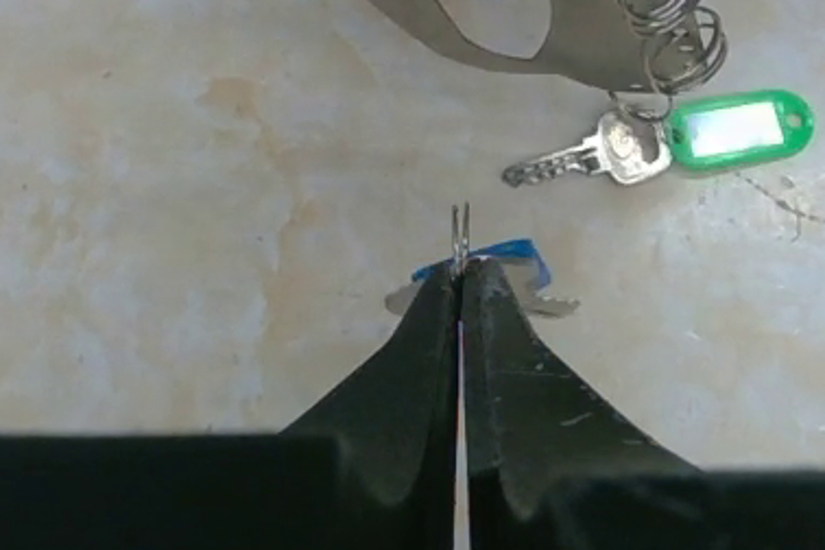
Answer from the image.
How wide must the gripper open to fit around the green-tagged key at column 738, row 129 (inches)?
roughly 0.9 inches
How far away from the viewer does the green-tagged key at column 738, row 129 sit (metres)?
The camera is 0.296 metres from the green-tagged key at column 738, row 129.
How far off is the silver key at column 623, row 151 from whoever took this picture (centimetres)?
Approximately 29.1 centimetres.
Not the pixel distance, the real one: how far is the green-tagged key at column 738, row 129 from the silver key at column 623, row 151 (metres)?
approx 0.038 metres
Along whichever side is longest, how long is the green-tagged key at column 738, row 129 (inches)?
I'd guess 1.9 inches.
